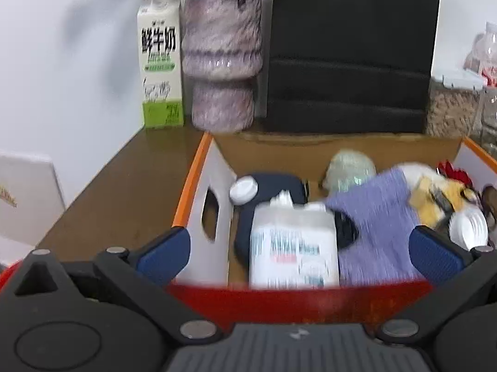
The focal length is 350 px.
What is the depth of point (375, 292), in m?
0.200
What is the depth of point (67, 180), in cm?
75.1
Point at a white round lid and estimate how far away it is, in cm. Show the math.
Pixel: (242, 192)
Edges: (229, 198), (256, 183)
Size in pixels = sqrt((256 - 229)^2 + (198 - 183)^2) = 31 px
Physical size ≈ 3.2 cm
Distance = focal length * physical size / size in pixels = 350 * 3.2 / 31 = 36.1 cm
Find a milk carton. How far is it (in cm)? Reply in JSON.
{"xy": [158, 19], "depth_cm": 50.0}
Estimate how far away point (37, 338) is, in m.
0.044
